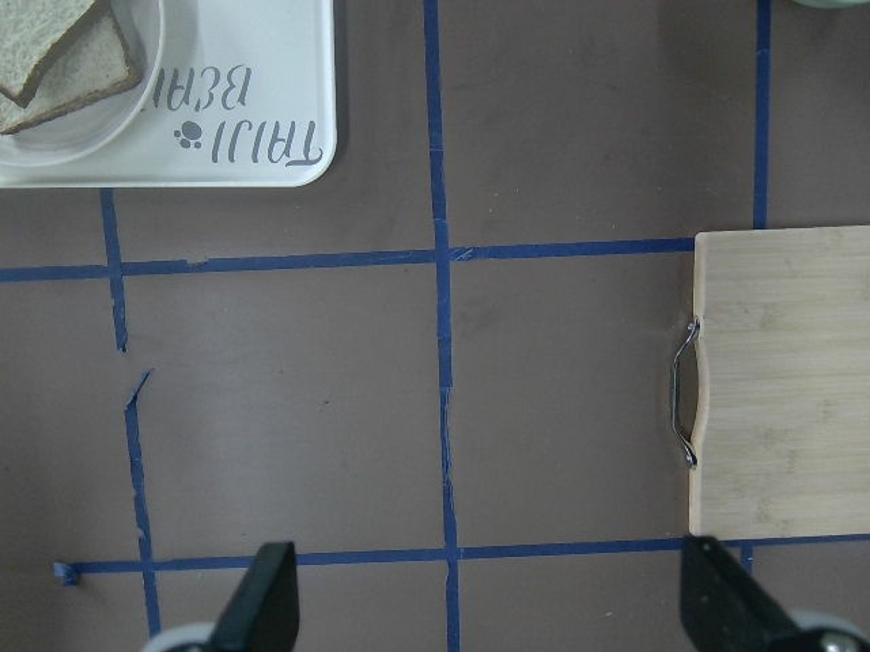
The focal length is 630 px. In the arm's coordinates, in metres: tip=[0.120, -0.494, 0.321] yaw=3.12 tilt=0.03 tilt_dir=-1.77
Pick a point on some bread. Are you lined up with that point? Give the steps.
Bread: at (98, 68)
Spot straight below the gripper: (452, 365)
Error right in the image ≈ -0.240 m
Error up in the image ≈ 0.215 m
Image right, in the arm's axes = (cos(yaw), sin(yaw)) = (cos(3.12), sin(3.12)) = (-1.000, 0.022)
Image up, in the arm's axes = (-sin(yaw), cos(yaw)) = (-0.022, -1.000)
Move = error right · image right + error up · image up = -0.240 · (-1.000, 0.022) + 0.215 · (-0.022, -1.000) = (0.235, -0.220) m
Goal = tip + move = (0.120, -0.494) + (0.235, -0.220) = (0.355, -0.714) m
Length of the move = √(0.235² + (-0.220)²) = 0.322 m
Lined up (within 0.02 m)? 0.322 ≥ 0.02, so no
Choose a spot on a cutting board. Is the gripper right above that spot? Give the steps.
Cutting board: at (780, 438)
Spot straight below the gripper: (452, 365)
Error right in the image ≈ 0.246 m
Error up in the image ≈ -0.058 m
Image right, in the arm's axes = (cos(yaw), sin(yaw)) = (cos(3.12), sin(3.12)) = (-1.000, 0.022)
Image up, in the arm's axes = (-sin(yaw), cos(yaw)) = (-0.022, -1.000)
Move = error right · image right + error up · image up = 0.246 · (-1.000, 0.022) + (-0.058) · (-0.022, -1.000) = (-0.245, 0.063) m
Goal = tip + move = (0.120, -0.494) + (-0.245, 0.063) = (-0.125, -0.431) m
Length of the move = √((-0.245)² + 0.063²) = 0.253 m
Lined up (within 0.02 m)? 0.253 ≥ 0.02, so no
